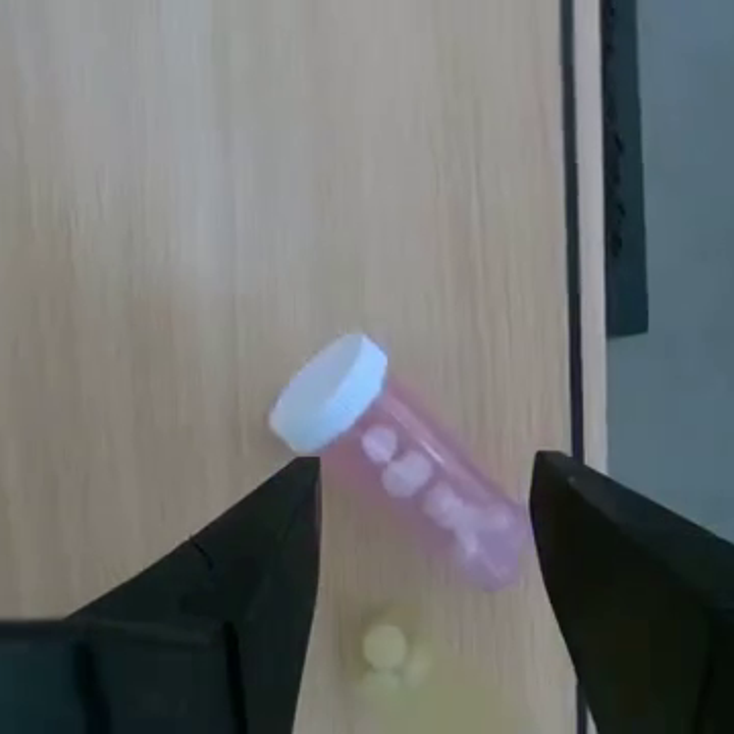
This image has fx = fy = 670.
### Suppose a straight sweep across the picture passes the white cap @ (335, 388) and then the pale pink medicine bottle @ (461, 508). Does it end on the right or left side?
Right

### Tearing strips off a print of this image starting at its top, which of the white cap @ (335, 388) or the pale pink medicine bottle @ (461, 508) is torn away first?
The white cap

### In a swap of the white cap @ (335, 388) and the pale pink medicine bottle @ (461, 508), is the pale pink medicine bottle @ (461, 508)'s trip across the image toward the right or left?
Left

